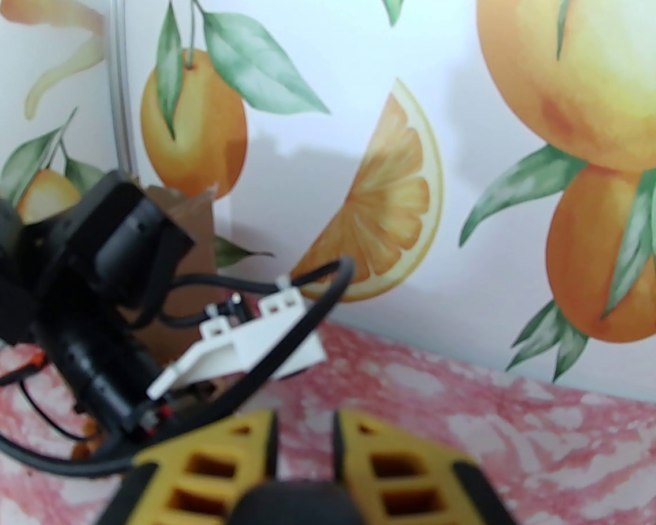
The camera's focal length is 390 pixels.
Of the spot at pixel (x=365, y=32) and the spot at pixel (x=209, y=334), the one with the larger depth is the spot at pixel (x=365, y=32).
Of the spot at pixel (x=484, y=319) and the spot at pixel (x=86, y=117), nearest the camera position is the spot at pixel (x=484, y=319).
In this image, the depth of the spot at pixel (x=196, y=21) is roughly 49.2 cm.
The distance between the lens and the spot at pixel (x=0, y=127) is 43.0 cm.
